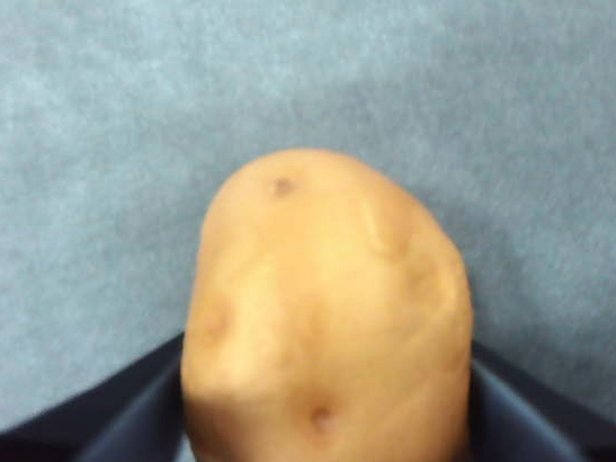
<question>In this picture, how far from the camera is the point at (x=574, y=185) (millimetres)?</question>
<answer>143</answer>
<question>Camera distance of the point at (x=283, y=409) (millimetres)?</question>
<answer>79</answer>
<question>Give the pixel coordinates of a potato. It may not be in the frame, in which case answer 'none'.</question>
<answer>(x=323, y=300)</answer>
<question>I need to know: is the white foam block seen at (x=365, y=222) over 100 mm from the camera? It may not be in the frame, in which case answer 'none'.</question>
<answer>none</answer>
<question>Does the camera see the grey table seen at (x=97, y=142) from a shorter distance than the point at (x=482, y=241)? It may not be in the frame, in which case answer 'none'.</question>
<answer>no</answer>
